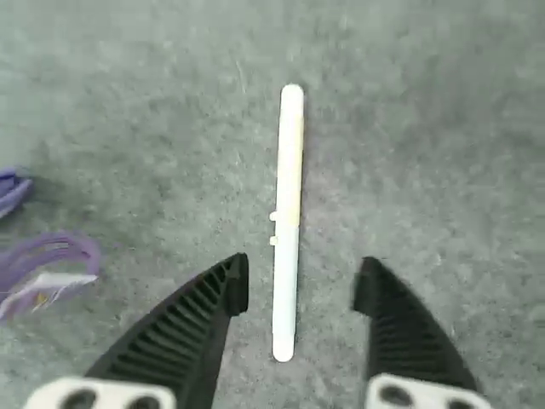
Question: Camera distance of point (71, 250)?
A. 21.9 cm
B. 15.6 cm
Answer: A

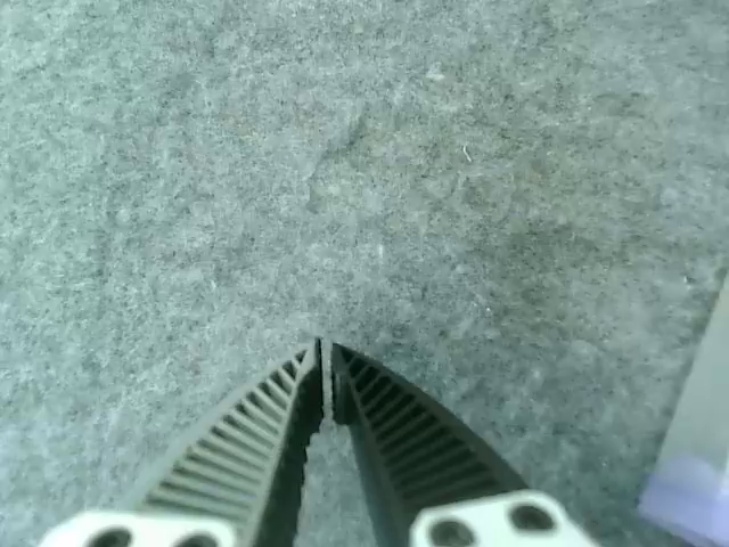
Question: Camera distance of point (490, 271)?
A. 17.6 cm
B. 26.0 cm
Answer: A

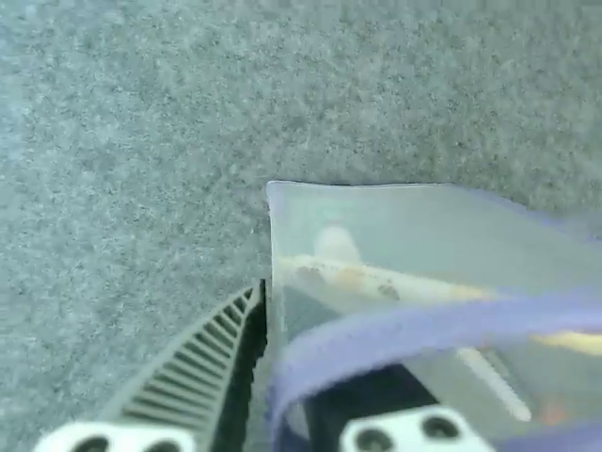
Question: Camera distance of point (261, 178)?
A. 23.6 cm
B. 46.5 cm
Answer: A

